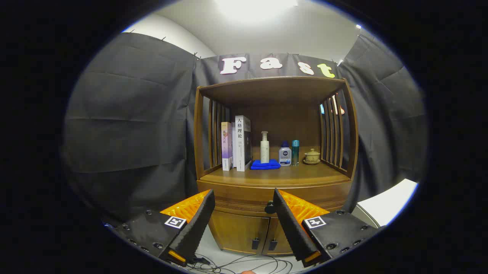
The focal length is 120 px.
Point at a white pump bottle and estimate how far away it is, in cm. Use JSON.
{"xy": [265, 143], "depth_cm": 60.5}
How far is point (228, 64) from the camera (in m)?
1.055
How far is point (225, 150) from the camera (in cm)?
53.6
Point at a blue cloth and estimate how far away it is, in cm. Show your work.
Position in the image: (273, 164)
Opposite edges: (251, 165), (279, 163)
Apparent size = √((279 − 251)² + (165 − 163)²) = 28 px
Real size ≈ 12.6 cm
Distance from the camera = focal length × real size / apparent size = 120 × 12.6 / 28 = 54.0 cm
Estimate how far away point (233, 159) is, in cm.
56.6
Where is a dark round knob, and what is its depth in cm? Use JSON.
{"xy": [270, 209], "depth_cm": 32.2}
